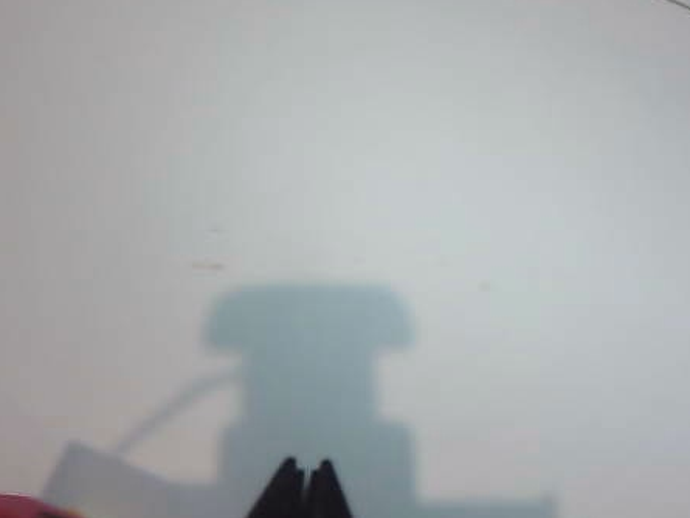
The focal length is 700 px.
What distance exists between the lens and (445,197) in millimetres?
342

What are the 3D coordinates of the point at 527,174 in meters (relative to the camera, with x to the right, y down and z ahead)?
(0.091, -0.042, 0.346)

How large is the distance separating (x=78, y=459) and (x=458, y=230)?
19.5 centimetres

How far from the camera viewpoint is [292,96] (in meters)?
0.360

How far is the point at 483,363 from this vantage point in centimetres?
31.8

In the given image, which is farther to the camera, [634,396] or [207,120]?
[207,120]

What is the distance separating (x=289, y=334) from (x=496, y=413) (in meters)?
0.098

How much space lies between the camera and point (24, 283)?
13.02 inches

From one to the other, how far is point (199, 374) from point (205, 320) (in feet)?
0.079

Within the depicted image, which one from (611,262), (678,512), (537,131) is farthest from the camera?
(537,131)

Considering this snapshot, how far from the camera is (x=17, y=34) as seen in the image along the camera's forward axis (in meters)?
0.371

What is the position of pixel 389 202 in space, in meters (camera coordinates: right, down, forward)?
(0.022, -0.028, 0.342)

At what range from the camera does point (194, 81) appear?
363mm

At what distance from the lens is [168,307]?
1.072 ft

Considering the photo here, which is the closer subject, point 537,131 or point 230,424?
point 230,424

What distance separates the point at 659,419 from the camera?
31.0cm

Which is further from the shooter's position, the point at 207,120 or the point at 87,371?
the point at 207,120

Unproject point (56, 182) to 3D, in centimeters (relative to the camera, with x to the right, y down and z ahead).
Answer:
(-13.9, -3.7, 34.6)

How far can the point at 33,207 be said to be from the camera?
342 millimetres

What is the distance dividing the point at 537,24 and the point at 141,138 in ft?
0.712

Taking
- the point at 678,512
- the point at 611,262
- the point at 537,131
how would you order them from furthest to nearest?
the point at 537,131, the point at 611,262, the point at 678,512

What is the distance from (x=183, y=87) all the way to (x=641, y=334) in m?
0.254

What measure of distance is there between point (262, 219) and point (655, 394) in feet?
0.643
